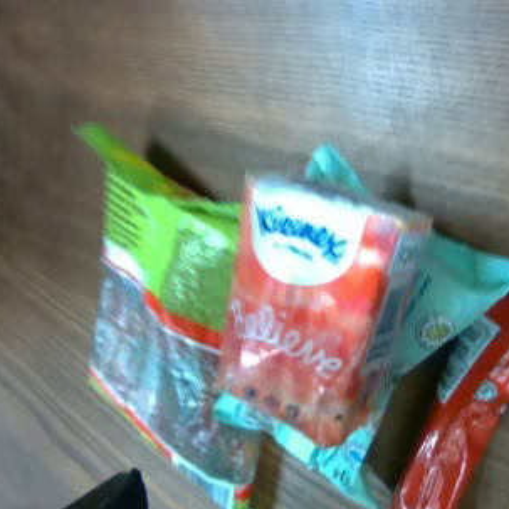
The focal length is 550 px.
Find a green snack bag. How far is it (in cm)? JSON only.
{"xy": [168, 229], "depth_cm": 24.1}
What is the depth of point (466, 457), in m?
0.20
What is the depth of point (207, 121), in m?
0.26
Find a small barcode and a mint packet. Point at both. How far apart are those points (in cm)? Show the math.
Small barcode: at (482, 330), depth ≈ 18.4 cm
Mint packet: at (467, 278), depth ≈ 17.3 cm
Gap across the image ≈ 1.9 cm
Depth gap = 18.4 − 17.3 = 1.1 cm
Straight-line distance = √(gap across the image² + depth gap²) = √(1.9² + 1.1²) = 2.2 cm
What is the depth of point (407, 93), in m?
0.20
